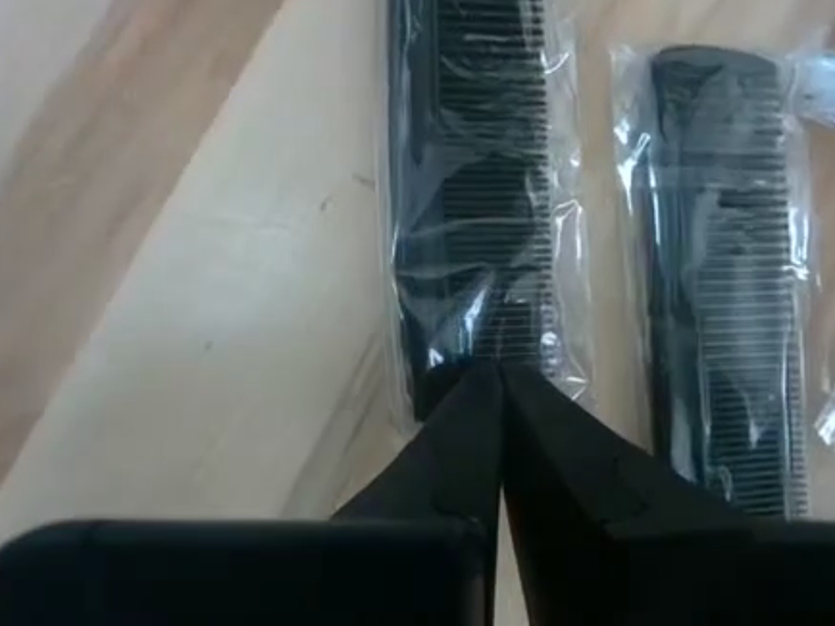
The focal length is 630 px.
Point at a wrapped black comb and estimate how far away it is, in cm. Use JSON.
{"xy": [474, 162], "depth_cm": 10.1}
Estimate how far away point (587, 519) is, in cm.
6.0
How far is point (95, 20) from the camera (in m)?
0.099
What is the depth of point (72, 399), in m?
0.098
